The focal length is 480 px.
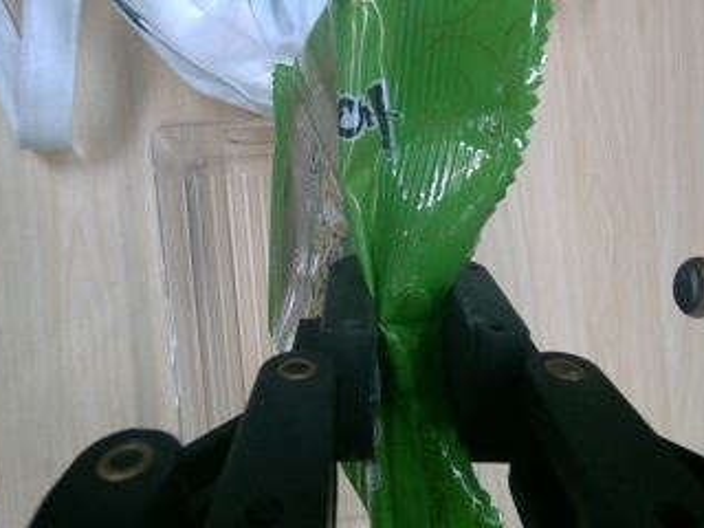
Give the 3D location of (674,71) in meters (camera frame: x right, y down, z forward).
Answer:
(0.255, -0.153, 0.370)

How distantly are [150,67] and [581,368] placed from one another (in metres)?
0.318

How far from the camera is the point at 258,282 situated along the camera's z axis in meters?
0.316

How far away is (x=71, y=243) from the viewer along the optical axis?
11.74 inches

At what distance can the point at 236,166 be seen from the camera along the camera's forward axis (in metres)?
0.313

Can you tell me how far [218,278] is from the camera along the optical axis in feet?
1.023

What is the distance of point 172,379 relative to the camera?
0.307m

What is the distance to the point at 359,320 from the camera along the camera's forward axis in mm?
78

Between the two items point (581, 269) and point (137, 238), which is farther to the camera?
point (581, 269)

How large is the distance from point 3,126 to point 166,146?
0.094 metres

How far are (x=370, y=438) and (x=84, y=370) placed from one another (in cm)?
28.0

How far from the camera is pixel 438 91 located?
0.079 m

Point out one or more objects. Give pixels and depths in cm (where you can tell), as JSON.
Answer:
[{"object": "green packet", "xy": [414, 141], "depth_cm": 8.1}, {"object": "clear tray", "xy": [216, 240]}]

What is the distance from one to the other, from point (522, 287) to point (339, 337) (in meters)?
0.301

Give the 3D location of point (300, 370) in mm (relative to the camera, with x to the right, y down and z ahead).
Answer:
(-8, 16, 72)

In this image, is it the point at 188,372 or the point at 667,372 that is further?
the point at 667,372

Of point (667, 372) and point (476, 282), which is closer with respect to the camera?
point (476, 282)

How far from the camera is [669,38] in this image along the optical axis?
0.369m
